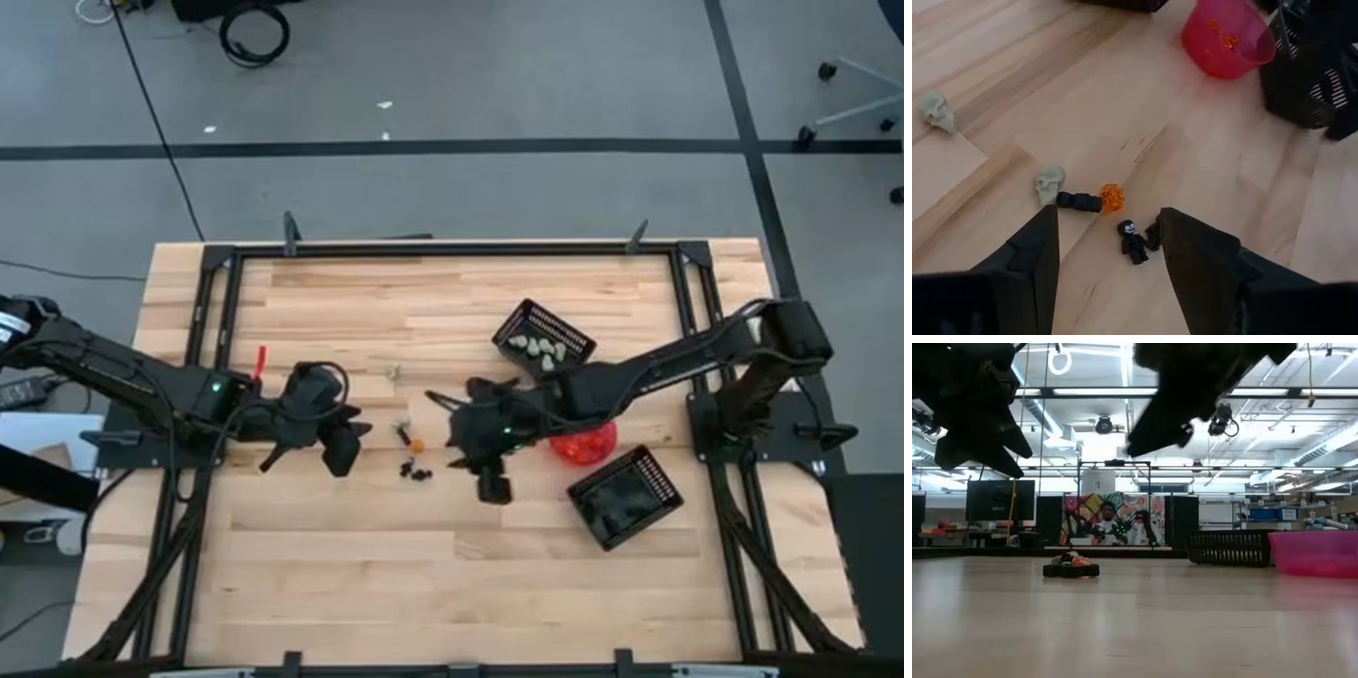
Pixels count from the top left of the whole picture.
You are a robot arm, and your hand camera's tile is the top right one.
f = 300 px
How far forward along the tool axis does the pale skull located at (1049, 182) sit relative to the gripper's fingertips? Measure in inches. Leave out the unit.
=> 4.4
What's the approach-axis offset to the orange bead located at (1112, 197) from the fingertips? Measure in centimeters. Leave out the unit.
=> 12.6
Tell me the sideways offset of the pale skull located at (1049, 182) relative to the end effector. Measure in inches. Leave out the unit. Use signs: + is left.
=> 1.8
